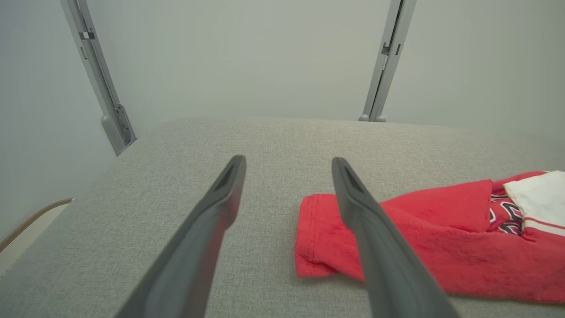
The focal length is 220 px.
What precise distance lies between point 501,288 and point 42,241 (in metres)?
0.48

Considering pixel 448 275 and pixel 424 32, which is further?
pixel 424 32

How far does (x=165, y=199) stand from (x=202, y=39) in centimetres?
63.2

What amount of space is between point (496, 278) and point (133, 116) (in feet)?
3.58

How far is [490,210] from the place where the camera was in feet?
0.80

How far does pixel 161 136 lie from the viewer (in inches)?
16.66

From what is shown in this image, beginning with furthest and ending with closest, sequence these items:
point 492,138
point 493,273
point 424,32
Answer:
1. point 424,32
2. point 492,138
3. point 493,273

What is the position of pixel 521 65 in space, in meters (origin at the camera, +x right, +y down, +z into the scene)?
(0.860, -0.314, 0.730)

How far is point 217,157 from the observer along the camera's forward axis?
0.35 metres

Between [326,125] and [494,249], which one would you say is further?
[326,125]

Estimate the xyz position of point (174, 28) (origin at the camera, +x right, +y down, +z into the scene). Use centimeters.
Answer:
(-35.2, -40.9, 69.8)

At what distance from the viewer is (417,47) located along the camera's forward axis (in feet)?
2.35

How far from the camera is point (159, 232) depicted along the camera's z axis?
9.45 inches

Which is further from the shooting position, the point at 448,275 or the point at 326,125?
the point at 326,125

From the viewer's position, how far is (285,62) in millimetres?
756

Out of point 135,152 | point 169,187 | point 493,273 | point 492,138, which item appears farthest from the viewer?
point 492,138

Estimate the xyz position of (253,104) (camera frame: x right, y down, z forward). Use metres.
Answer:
(-0.111, -0.186, 0.845)

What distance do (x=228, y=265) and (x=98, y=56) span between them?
0.90 metres

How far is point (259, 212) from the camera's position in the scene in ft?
0.86

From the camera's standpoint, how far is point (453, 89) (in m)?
0.79

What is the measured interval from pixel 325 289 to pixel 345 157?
20.9cm

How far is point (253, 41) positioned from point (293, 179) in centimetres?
58.9

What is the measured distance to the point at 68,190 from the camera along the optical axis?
1.915 feet
